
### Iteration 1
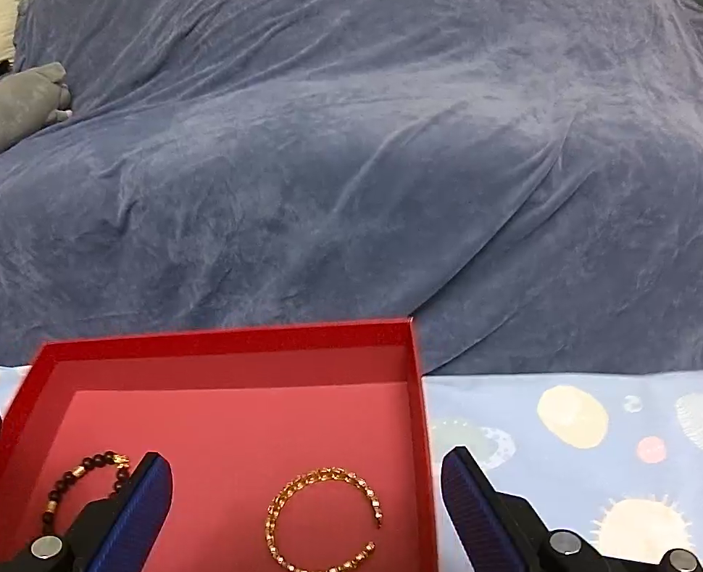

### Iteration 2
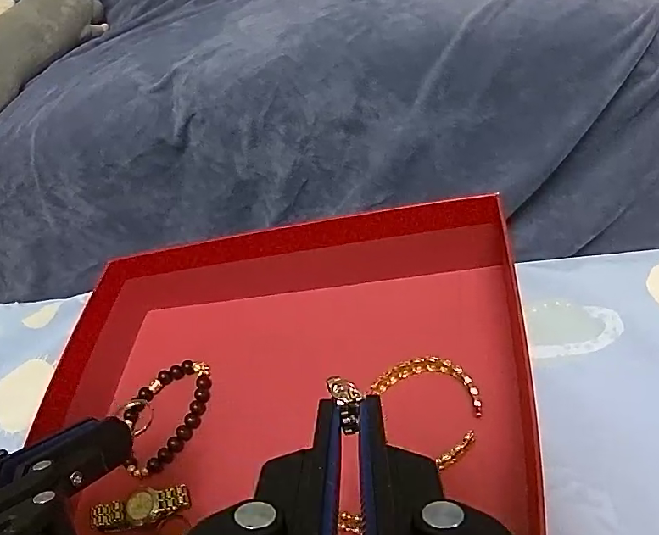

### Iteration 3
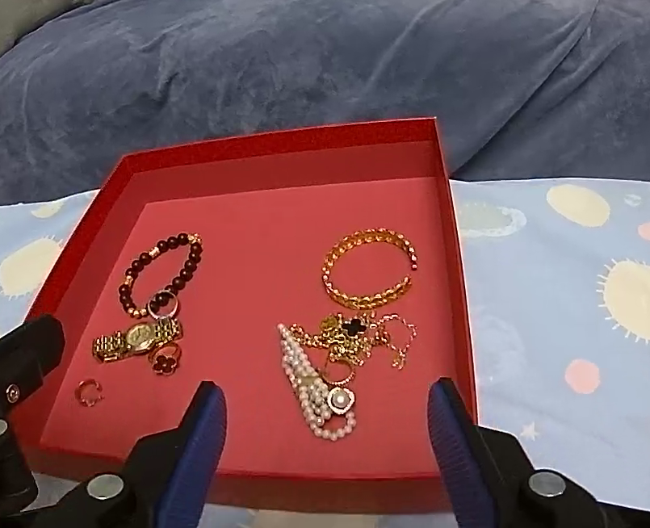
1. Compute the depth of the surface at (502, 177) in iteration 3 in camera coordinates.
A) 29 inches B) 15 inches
A
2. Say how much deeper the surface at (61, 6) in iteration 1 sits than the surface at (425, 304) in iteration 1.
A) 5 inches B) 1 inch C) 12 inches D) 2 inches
C
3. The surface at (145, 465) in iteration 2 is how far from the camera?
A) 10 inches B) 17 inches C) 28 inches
A
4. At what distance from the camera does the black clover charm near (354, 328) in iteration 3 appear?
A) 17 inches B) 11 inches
B
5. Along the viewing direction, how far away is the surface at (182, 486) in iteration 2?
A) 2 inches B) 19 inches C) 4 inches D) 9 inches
D
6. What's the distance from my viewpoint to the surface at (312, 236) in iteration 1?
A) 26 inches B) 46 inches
A
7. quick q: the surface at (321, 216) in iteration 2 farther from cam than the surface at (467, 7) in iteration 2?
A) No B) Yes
B
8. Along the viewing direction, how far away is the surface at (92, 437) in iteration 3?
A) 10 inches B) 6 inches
A
